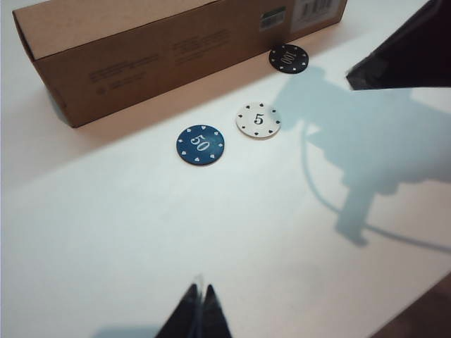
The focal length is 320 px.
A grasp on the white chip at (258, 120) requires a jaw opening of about 3.8 centimeters.
